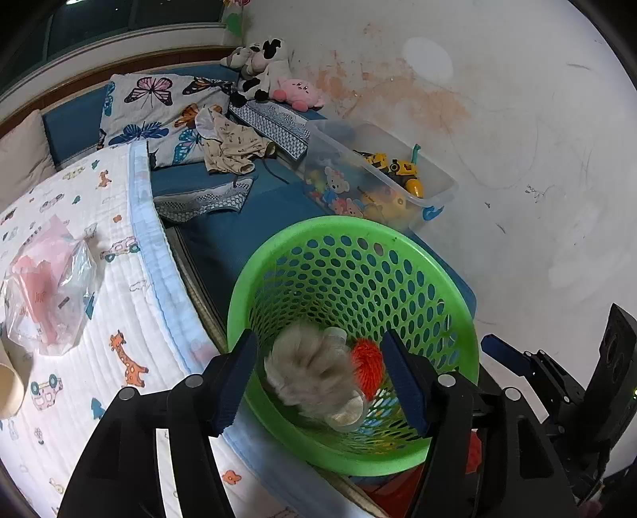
**Question:** Work out how far the surface at (346, 445) is from the camera's viewpoint. [centimeters]
**Answer:** 19.9 cm.

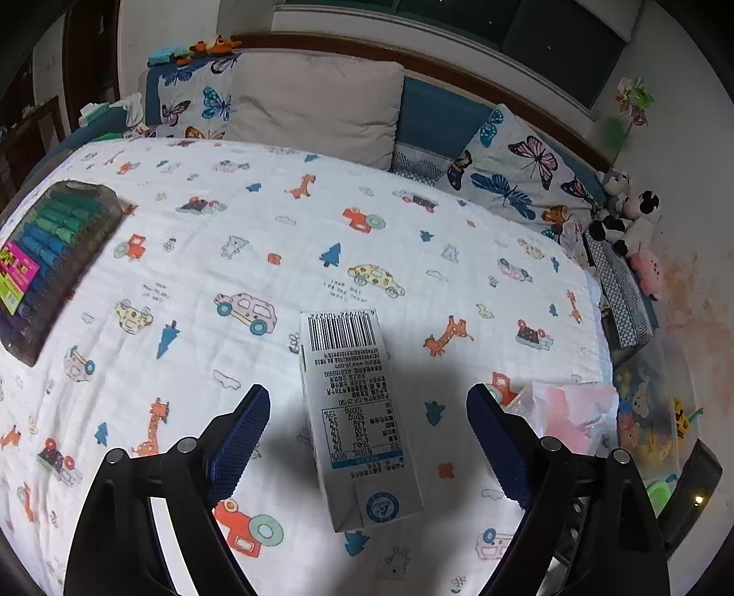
**Question:** Work out how far the surface at (253, 179) is from the camera's viewpoint. [centimeters]
**Answer:** 28.6 cm.

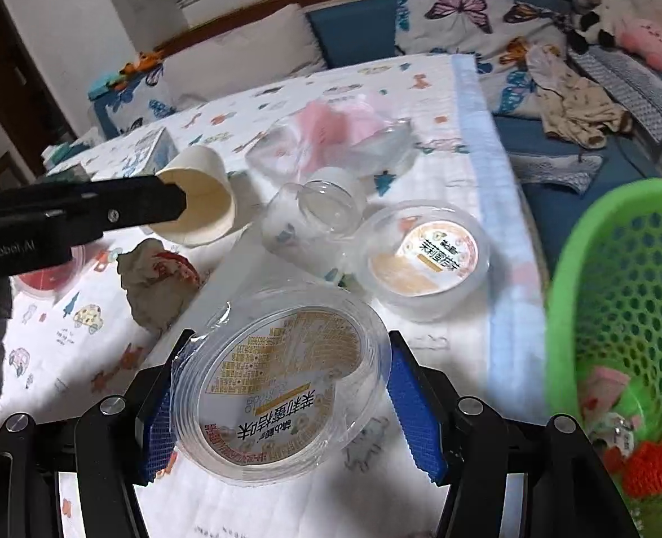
**Question:** Work out how far the surface at (82, 369) is from the camera's viewpoint. [centimeters]
**Answer:** 20.7 cm.

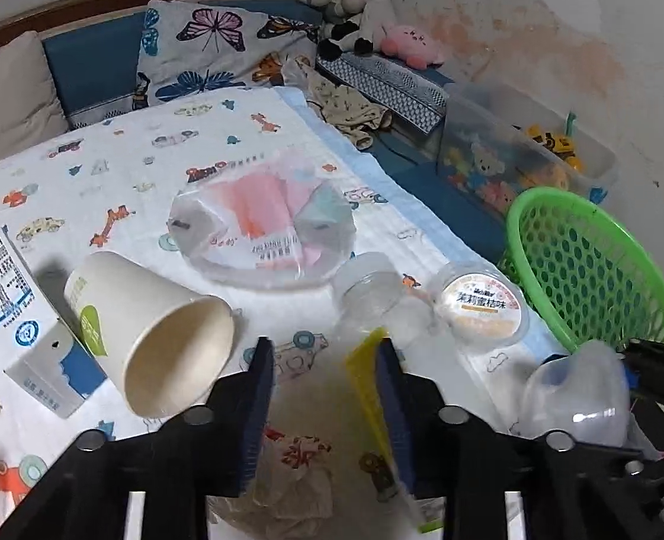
**Question:** Work out how far the surface at (593, 64) is from the camera's viewpoint. [centimeters]
**Answer:** 64.7 cm.

